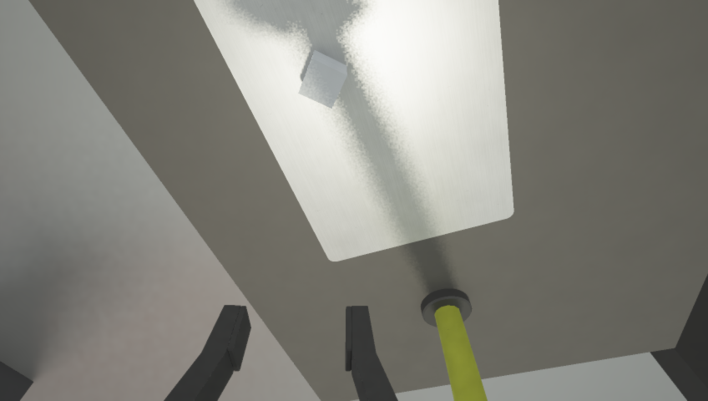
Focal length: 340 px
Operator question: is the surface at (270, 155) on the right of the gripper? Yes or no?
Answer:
no
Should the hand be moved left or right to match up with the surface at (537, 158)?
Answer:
right
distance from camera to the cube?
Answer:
14.2 inches
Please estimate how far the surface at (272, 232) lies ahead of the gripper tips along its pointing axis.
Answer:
12.6 inches
